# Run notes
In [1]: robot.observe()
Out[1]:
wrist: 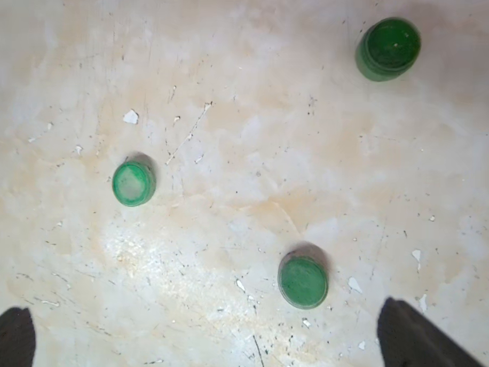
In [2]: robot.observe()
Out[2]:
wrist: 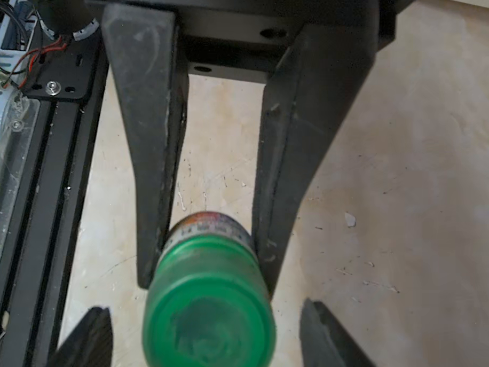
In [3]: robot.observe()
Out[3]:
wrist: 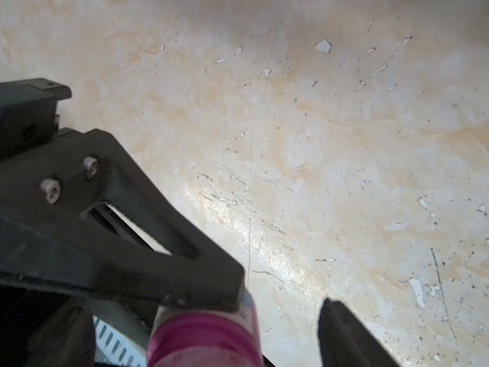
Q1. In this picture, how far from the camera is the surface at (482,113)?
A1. About 29.5 cm from the camera.

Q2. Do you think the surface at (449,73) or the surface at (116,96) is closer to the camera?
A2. That would be the surface at (449,73).

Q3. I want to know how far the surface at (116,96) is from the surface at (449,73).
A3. Around 32.7 cm.

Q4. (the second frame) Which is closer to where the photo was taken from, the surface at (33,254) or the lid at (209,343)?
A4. It's the lid at (209,343).

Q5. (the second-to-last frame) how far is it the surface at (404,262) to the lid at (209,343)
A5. They're about 32.2 cm apart.

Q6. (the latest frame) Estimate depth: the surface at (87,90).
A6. Roughly 40.8 cm from the viewpoint.

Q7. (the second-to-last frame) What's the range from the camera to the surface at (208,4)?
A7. Depth: 8.9 cm.

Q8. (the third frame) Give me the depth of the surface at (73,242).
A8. Roughly 9.2 cm from the viewpoint.

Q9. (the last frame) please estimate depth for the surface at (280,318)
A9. Estimated at 36.5 cm.

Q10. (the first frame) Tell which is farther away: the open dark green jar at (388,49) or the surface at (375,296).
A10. Farther: the surface at (375,296)

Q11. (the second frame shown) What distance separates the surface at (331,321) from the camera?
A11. The surface at (331,321) sits about 9.2 cm away.

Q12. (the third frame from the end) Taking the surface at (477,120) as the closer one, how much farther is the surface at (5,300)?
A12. Estimated 8.2 cm.

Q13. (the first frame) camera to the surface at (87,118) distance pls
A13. That's 29.1 cm.

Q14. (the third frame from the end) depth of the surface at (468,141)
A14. Around 24.2 cm.

